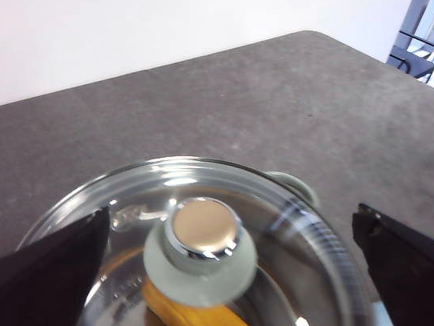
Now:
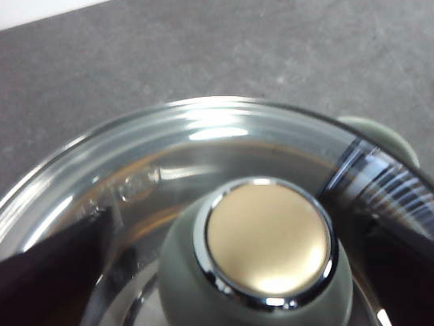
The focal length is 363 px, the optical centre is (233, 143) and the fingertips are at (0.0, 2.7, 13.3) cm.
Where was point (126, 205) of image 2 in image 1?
[114, 233]
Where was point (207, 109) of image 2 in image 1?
[176, 164]
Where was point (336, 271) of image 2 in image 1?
[241, 243]
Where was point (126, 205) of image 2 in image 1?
[114, 233]
